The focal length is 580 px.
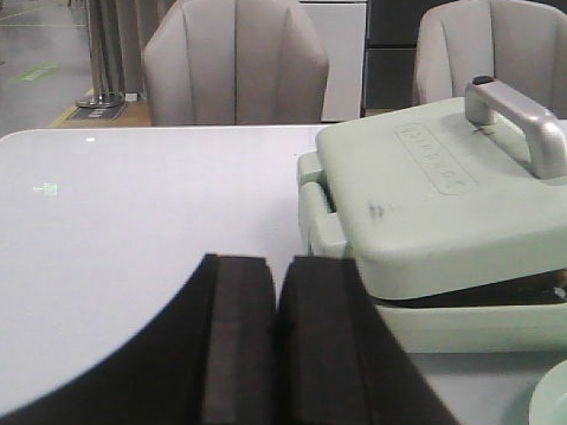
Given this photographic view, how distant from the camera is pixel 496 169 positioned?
410 mm

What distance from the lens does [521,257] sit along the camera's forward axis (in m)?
0.35

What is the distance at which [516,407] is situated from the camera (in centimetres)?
37.5

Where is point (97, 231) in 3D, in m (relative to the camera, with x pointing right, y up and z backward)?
(-0.189, -0.019, -0.594)

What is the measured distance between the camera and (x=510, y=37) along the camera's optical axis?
4.523ft

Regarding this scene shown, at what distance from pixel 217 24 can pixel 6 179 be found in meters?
0.98

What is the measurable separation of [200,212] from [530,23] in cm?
109.8

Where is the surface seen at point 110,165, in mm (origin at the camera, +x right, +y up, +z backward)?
(-229, 63, -765)

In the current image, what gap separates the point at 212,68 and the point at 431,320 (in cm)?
133.1

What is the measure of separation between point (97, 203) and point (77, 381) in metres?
0.61

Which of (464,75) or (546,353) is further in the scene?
(464,75)

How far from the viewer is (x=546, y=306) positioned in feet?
1.22

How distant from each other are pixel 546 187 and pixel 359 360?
1.100 ft

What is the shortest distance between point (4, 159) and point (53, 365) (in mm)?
466

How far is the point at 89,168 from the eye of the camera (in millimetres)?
752

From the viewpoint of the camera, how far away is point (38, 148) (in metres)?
0.82

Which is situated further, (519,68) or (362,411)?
(519,68)

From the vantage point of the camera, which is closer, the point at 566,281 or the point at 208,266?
the point at 208,266

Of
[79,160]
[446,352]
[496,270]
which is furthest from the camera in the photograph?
[79,160]

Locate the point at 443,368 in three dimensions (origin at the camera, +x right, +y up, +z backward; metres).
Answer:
(0.108, -0.105, -0.406)

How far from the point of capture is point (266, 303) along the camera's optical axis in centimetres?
10.0

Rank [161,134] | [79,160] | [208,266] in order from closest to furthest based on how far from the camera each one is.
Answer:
[208,266] → [79,160] → [161,134]

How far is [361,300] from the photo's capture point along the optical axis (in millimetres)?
101
